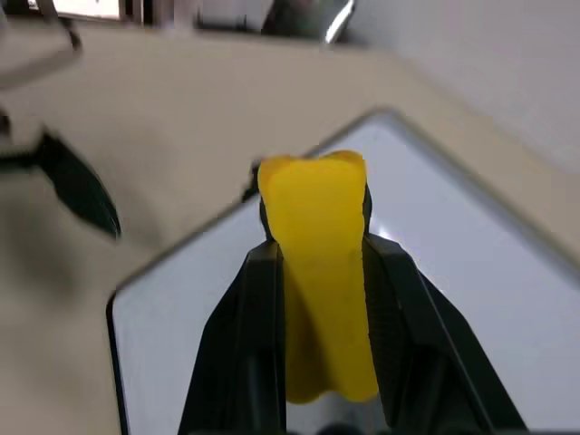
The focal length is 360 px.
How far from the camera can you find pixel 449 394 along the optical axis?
60 millimetres

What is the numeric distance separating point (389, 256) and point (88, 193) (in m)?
0.161

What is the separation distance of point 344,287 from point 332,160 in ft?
0.111

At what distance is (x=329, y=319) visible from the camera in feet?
0.302

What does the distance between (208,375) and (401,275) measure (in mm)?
42

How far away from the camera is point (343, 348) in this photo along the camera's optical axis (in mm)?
92

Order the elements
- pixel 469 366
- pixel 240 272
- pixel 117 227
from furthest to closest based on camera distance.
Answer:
1. pixel 117 227
2. pixel 240 272
3. pixel 469 366

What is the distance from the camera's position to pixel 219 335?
67mm

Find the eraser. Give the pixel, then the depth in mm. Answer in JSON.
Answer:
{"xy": [317, 263], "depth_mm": 93}

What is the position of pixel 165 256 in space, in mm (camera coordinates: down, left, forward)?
(24, 73, 218)

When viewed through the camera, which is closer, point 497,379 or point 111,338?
point 497,379

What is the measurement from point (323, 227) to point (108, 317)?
0.173 m

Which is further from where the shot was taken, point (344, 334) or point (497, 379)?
point (344, 334)

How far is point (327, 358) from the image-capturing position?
9.2 centimetres

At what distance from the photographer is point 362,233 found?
95 millimetres

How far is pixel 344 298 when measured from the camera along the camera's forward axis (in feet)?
0.303

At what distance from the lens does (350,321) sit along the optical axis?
9.2 cm

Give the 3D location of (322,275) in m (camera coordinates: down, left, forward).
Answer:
(0.015, -0.010, 0.093)
